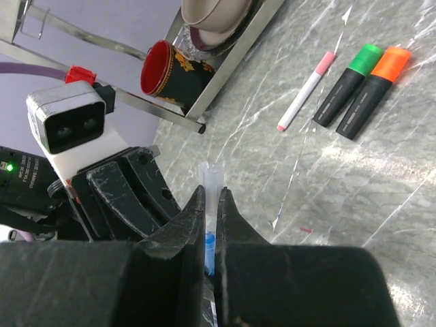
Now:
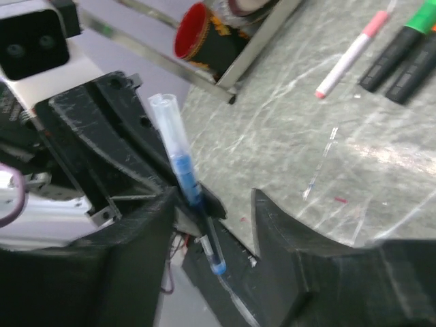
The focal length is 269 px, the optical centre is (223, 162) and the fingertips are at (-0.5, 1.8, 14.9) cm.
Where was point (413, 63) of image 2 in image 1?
[357, 102]
